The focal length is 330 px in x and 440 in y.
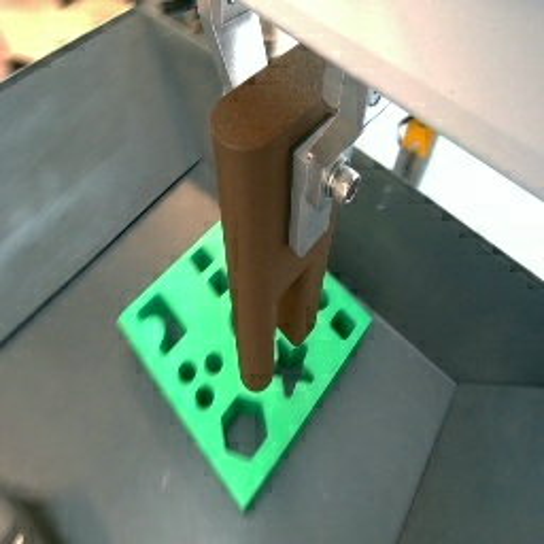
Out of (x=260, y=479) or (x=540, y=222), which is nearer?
(x=260, y=479)

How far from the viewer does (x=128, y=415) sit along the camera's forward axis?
0.41 m

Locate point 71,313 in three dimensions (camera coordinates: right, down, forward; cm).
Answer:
(-27.8, 4.5, 47.0)

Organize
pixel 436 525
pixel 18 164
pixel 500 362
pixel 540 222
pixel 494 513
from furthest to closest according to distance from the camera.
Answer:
pixel 540 222
pixel 18 164
pixel 500 362
pixel 436 525
pixel 494 513

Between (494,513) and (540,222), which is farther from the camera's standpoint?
(540,222)

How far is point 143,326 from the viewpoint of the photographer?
0.41 meters

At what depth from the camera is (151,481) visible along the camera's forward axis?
1.253 feet

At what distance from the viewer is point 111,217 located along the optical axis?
1.706ft

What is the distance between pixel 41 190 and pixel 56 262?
80 mm

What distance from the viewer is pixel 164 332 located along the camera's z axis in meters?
0.41

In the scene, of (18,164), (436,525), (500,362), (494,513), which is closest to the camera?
(494,513)

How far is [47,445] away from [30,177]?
0.28 m

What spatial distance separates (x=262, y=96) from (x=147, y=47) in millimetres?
533

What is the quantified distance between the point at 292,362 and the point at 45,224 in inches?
14.91

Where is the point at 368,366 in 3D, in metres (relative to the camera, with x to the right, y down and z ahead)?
(0.140, 0.096, 0.448)

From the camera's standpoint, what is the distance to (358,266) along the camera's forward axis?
47.6 centimetres

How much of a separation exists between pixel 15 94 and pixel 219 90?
284mm

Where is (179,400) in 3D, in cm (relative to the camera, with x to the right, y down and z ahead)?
(-9.7, 10.9, 37.3)

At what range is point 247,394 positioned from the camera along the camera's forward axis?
0.38 meters

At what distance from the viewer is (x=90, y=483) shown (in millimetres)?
379

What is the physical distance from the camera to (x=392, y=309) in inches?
18.32

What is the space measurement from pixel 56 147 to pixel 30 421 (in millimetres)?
287

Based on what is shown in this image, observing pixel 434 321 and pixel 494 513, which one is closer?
pixel 494 513
